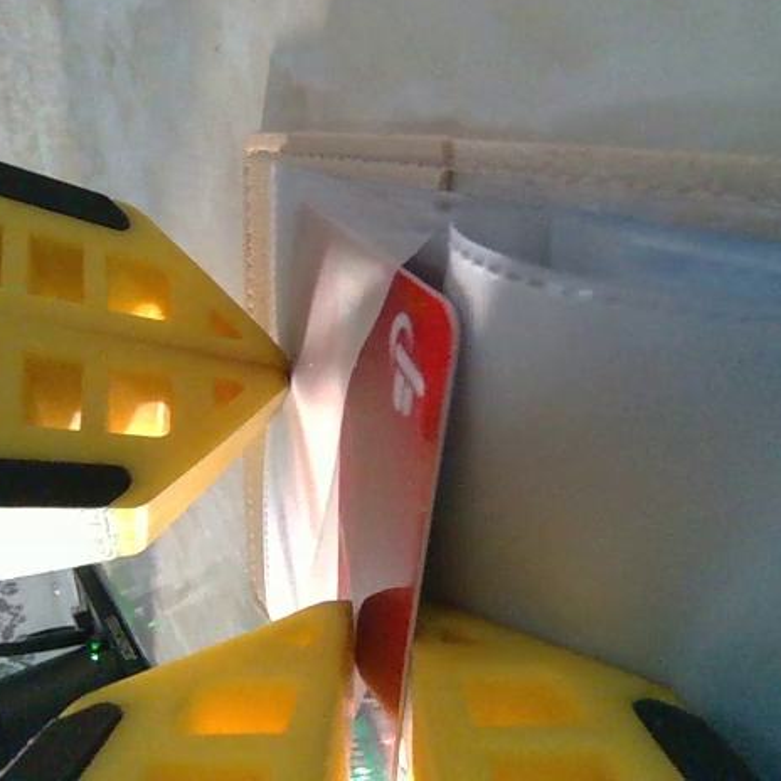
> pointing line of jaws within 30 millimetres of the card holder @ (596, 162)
no
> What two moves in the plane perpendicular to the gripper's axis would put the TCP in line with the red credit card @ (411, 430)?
3 millimetres to the right, then 36 millimetres up
